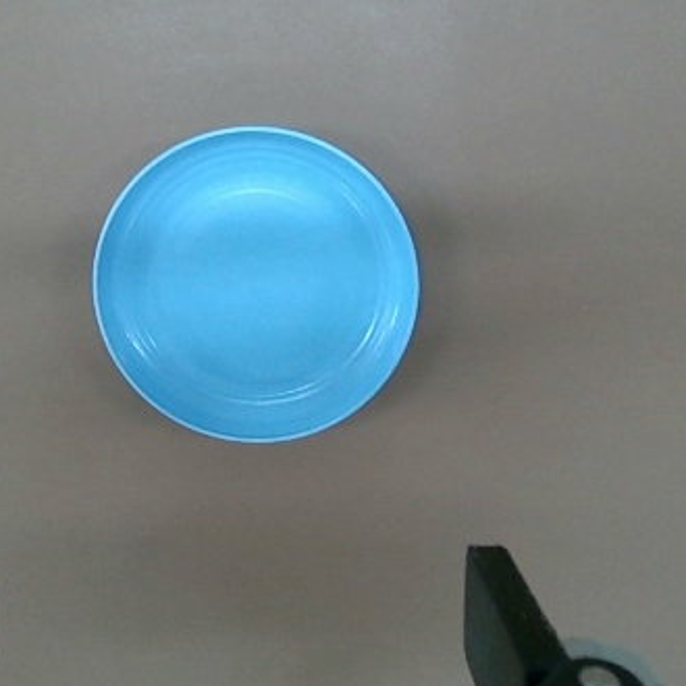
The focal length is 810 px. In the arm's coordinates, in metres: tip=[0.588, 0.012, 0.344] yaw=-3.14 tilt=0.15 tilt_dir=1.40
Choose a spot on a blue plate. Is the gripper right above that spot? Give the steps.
Blue plate: at (254, 260)
Where the gripper would land: (278, 225)
Offset right in the picture ≈ -0.015 m
Offset up in the picture ≈ -0.023 m
Picture right, in the arm's axes = (cos(yaw), sin(yaw)) = (cos(-3.14), sin(-3.14)) = (-1.000, -0.002)
Picture up, in the arm's axes = (-sin(yaw), cos(yaw)) = (0.002, -1.000)
Move = offset right · picture right + offset up · picture up = -0.015 · (-1.000, -0.002) + (-0.023) · (0.002, -1.000) = (0.015, 0.023) m
Goal = tip + move = (0.588, 0.012) + (0.015, 0.023) = (0.603, 0.035) m
Distance to move = √(0.015² + 0.023²) = 0.027 m
Lined up (within 0.02 m)? 0.027 ≥ 0.02, so no
